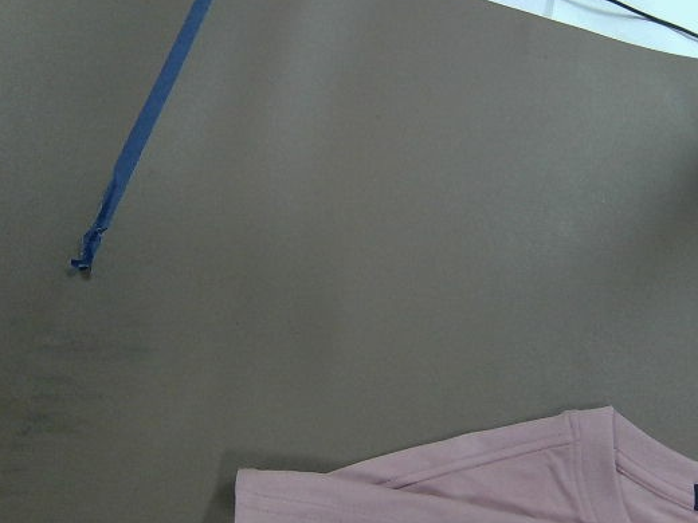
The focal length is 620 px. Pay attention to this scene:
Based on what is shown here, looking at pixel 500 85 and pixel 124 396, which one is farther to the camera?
pixel 500 85

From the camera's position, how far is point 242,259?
1.051ft

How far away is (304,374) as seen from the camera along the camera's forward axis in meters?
0.301

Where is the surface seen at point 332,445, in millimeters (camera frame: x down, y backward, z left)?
(86, -289, 8)

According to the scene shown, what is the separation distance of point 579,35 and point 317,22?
17.5cm

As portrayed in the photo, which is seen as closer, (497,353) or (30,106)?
(497,353)

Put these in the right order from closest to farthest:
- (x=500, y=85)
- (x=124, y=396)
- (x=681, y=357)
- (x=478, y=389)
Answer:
1. (x=124, y=396)
2. (x=478, y=389)
3. (x=681, y=357)
4. (x=500, y=85)

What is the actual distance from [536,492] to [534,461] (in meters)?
0.014

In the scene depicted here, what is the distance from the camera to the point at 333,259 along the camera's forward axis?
12.86 inches

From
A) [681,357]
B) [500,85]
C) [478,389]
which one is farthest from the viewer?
[500,85]

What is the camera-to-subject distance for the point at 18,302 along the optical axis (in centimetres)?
29.8

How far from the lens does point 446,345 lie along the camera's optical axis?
1.034ft

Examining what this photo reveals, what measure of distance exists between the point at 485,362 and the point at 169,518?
16.3cm

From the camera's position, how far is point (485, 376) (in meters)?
0.311

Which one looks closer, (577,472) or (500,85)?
(577,472)

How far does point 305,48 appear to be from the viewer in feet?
1.246

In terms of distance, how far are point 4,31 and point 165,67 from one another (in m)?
0.090

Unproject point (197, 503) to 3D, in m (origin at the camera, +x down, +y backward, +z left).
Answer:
(0.105, -0.273, 0.065)

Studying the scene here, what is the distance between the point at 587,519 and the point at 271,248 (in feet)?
0.664

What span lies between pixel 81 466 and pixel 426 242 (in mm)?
197

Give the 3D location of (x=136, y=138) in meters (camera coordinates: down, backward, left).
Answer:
(-0.066, -0.341, 0.114)

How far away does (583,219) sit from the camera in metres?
0.356

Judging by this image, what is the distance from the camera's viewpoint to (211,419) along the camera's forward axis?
0.287m
